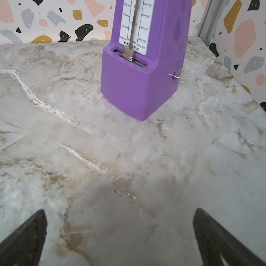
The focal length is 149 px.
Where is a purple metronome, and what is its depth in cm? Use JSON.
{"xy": [141, 80], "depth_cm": 17.4}
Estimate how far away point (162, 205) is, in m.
0.147
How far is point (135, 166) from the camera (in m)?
0.171
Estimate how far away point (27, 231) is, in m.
0.076
